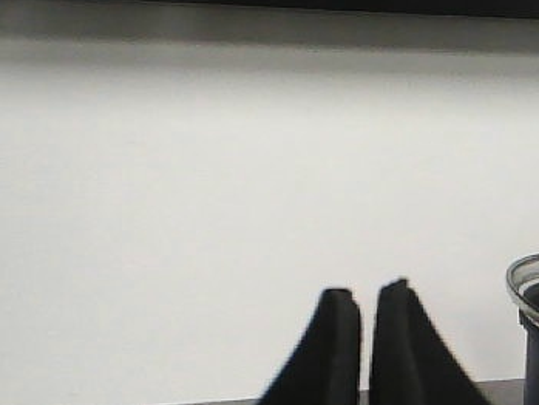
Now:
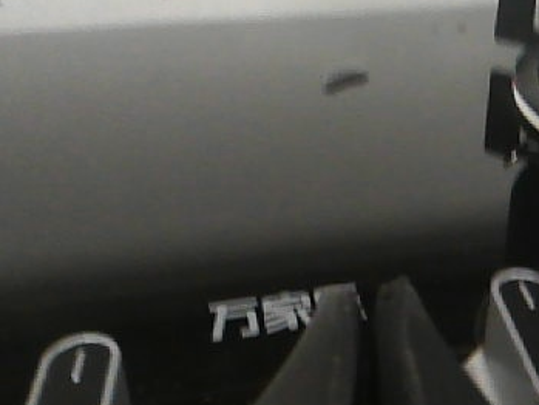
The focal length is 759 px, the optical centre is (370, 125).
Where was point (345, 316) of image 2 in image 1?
on the gripper
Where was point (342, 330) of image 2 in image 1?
on the gripper
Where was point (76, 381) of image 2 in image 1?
out of view
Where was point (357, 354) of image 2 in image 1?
on the gripper
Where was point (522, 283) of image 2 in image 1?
out of view
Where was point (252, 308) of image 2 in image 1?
out of view
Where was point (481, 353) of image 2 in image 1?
out of view
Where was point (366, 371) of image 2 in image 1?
on the gripper
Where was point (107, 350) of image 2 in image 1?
out of view
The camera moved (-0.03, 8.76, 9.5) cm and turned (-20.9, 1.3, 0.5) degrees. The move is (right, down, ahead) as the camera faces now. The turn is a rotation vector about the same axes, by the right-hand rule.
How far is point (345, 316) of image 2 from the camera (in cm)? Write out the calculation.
Same point in image 1: it moves with the camera, so can't triangulate
Estimated depth ~ 9.9 cm
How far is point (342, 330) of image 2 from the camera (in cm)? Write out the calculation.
Same point in image 1: it moves with the camera, so can't triangulate
Estimated depth ~ 9.5 cm
